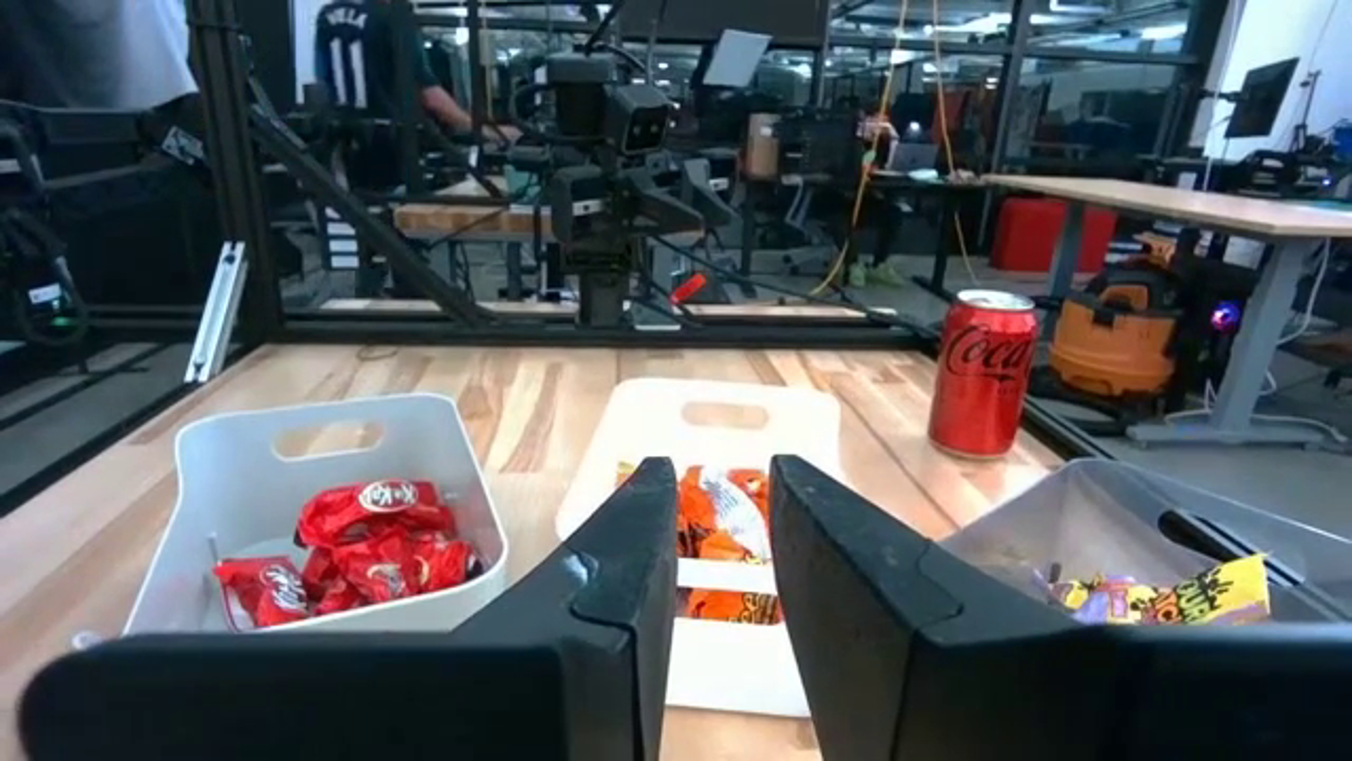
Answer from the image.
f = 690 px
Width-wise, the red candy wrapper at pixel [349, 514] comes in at 2.9 cm.
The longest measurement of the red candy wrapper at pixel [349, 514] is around 7.1 cm.
